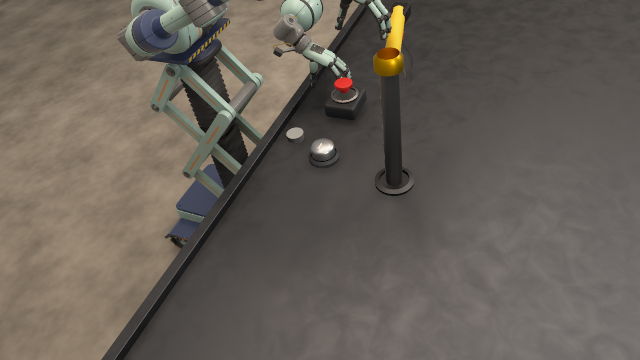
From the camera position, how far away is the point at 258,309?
3.499 ft

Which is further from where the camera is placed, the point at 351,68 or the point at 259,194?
the point at 351,68

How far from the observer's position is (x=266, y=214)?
4.140ft

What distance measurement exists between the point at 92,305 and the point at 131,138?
1199 millimetres

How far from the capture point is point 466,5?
6.175 ft

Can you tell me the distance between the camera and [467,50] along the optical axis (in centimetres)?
166.2

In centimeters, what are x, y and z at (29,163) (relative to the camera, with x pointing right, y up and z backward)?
(-180.6, 10.3, -300.2)

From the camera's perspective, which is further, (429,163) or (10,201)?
(10,201)

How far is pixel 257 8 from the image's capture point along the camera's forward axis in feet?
13.383

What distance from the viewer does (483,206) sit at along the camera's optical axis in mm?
1178

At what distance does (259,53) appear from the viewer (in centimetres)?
354.6

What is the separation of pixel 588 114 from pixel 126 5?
4.332 m

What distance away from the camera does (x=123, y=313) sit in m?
2.125

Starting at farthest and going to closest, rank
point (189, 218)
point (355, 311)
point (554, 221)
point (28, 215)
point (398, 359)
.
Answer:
point (28, 215) > point (189, 218) > point (554, 221) > point (355, 311) > point (398, 359)

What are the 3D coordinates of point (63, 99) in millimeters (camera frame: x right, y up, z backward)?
(-1852, 581, -3487)

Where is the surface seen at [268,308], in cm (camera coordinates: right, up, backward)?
(-11.4, -28.3, -106.5)

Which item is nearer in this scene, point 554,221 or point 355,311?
point 355,311

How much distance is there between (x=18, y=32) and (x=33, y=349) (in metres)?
3.525

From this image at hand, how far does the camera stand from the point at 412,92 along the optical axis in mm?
1540

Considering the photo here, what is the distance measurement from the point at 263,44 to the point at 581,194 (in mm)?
2885

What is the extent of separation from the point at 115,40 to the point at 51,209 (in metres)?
1.921

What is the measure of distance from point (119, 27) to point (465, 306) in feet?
13.533

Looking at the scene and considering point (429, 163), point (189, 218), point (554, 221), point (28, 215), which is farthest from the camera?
point (28, 215)
